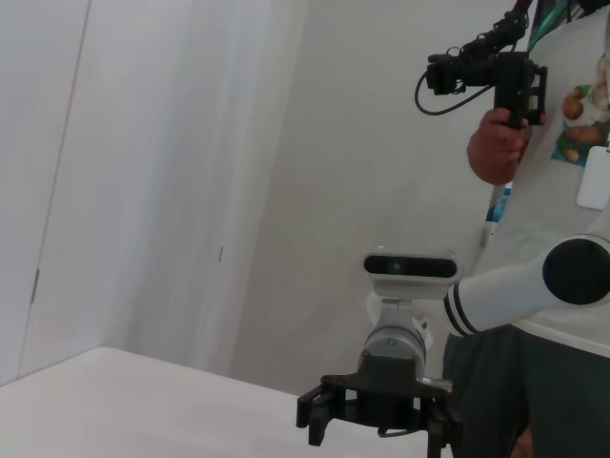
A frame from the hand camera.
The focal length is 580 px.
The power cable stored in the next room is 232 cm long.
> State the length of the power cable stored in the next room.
The power cable is 232 cm long.
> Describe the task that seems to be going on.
Someone holding up a handheld black device near a robot
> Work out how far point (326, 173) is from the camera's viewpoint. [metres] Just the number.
1.89
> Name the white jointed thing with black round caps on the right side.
A robot arm
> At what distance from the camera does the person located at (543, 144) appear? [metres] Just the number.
0.96
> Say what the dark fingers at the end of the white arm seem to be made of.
They seem to be made of black plastic.
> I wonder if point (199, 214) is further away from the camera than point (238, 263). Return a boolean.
False
